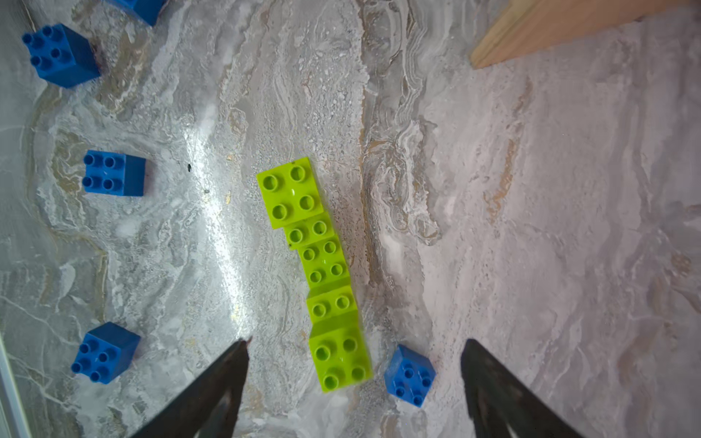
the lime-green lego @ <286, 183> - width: 3.1 cm
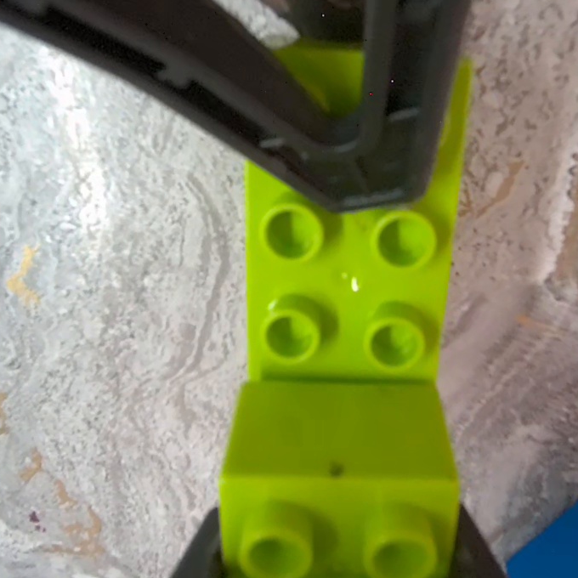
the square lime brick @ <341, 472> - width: 3.2 cm
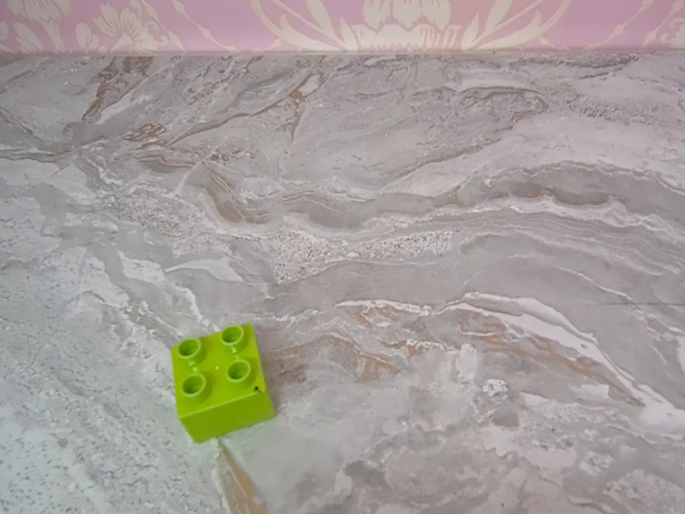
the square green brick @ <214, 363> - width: 3.2 cm
